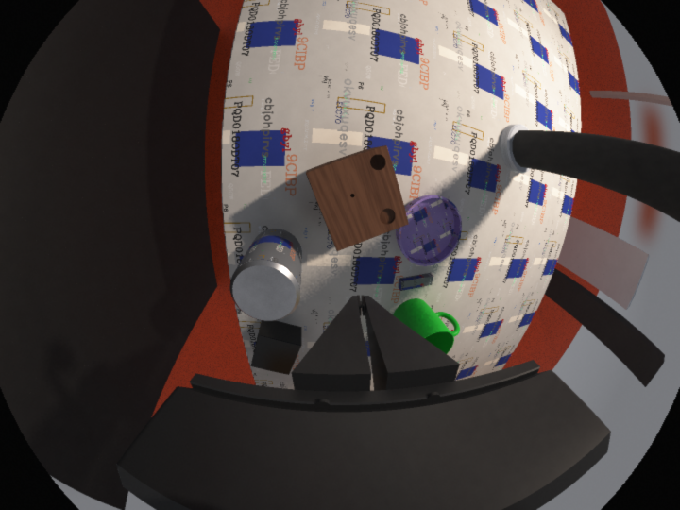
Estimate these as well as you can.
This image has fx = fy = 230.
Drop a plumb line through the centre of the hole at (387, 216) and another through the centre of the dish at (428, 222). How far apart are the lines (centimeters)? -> 10.3 centimetres
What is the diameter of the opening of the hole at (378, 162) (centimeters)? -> 1.6 centimetres
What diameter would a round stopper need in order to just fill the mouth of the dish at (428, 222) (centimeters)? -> 10.3 centimetres
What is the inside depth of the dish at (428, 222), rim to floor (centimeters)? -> 1.5 centimetres
